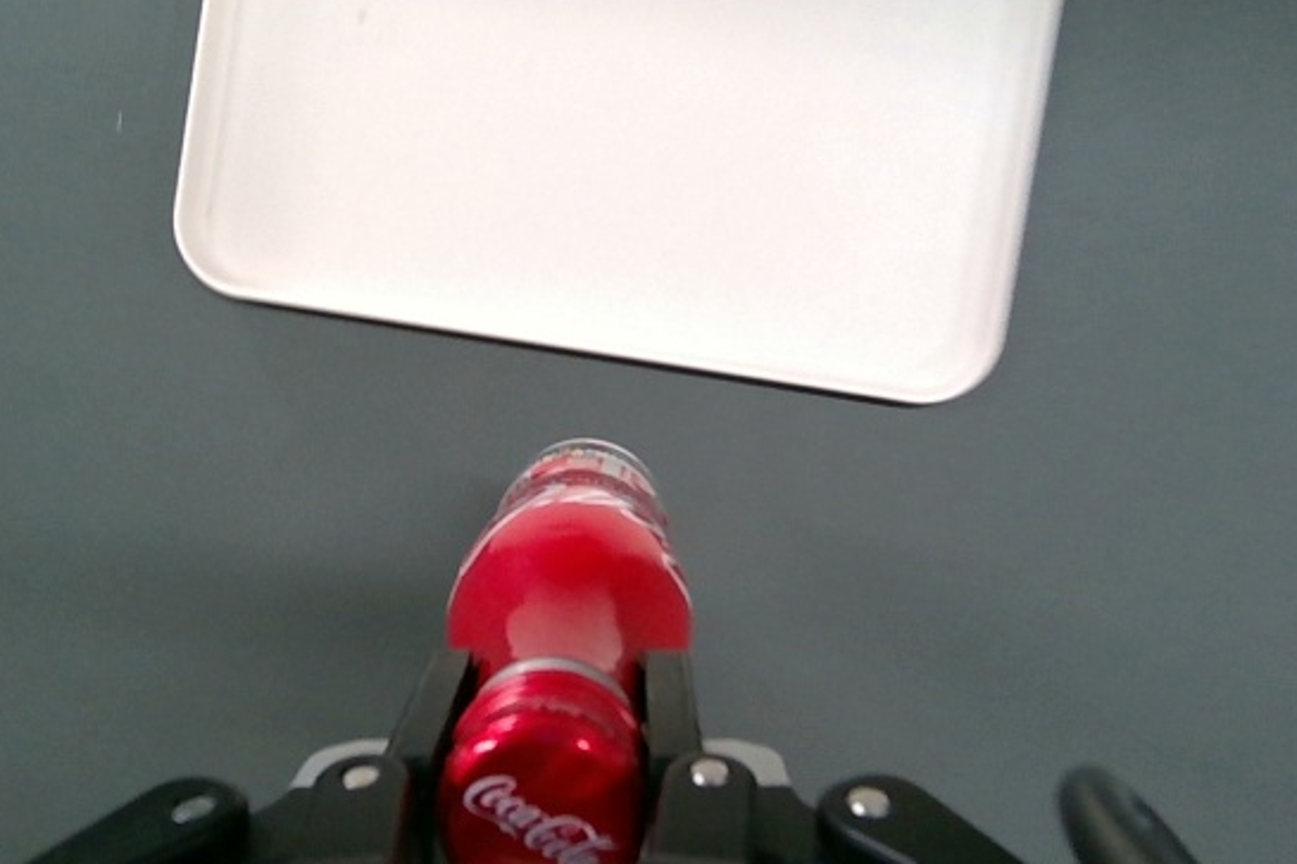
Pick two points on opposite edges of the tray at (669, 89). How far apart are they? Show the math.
True size ≈ 38.2 cm
Edges: (206, 0), (1037, 119)
Size in the image = √((1037 − 206)² + (119 − 0)²) = 839 px
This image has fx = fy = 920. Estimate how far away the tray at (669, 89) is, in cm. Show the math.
Depth = focal length × true size / size in the image = 920 × 38.2 / 839 = 41.9 cm
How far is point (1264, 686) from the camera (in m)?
0.421
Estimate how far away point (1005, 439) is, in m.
0.418
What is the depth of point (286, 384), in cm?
42.2
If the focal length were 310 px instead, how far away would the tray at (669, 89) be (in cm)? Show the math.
Depth = focal length × true size / size in the image = 310 × 38.2 / 839 = 14.1 cm
